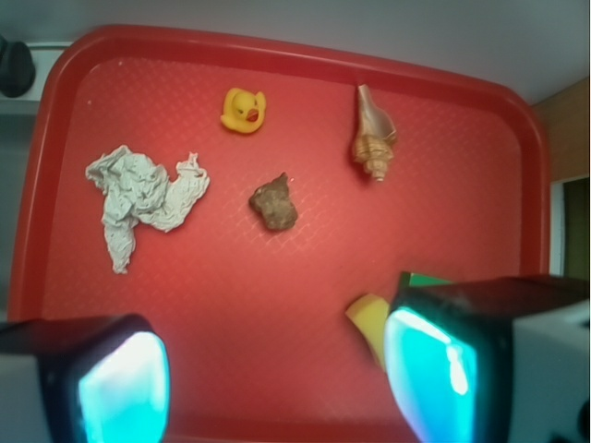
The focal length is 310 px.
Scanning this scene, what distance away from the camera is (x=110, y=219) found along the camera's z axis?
19.0 centimetres

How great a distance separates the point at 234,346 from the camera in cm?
21.7

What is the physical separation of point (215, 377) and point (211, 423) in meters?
0.033

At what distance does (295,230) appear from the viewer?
22.7cm

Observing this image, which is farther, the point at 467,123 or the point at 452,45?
the point at 467,123

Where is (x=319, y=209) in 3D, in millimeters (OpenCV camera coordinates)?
(29, -12, 230)

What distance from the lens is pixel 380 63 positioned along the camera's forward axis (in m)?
0.232

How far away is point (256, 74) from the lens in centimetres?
23.5

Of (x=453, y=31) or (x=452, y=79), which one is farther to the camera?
(x=452, y=79)

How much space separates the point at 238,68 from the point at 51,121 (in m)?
0.143

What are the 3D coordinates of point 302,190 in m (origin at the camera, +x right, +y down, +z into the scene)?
(0.016, -0.027, 0.230)

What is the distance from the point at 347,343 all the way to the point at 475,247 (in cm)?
13.0

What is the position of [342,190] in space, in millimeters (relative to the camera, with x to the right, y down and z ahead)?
(47, -27, 233)

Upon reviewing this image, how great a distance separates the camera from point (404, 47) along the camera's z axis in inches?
8.64

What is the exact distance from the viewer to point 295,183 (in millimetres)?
230

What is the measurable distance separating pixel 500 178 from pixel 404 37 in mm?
142

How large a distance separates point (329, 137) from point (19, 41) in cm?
25.0

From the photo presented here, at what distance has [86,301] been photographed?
21.0 centimetres

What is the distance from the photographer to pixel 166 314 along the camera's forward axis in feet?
0.703

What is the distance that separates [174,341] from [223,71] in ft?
0.672

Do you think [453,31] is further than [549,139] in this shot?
No
